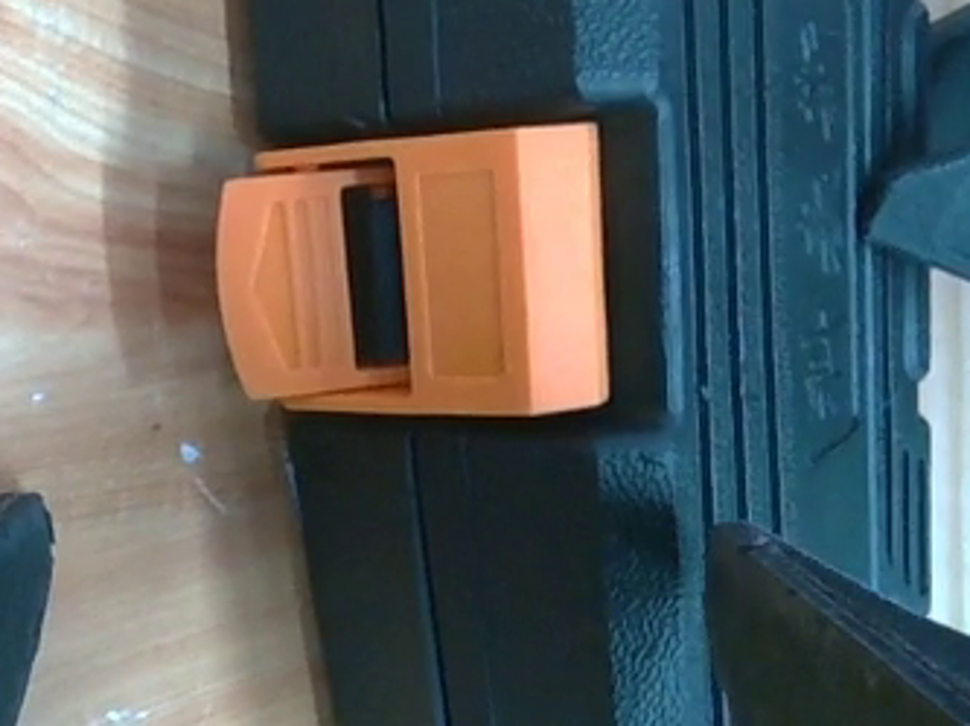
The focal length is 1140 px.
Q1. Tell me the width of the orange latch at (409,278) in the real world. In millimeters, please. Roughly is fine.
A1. 35 millimeters

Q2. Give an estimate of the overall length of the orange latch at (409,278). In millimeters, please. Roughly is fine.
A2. 51 millimeters

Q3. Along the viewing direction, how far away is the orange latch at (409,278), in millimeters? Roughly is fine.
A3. 149 millimeters

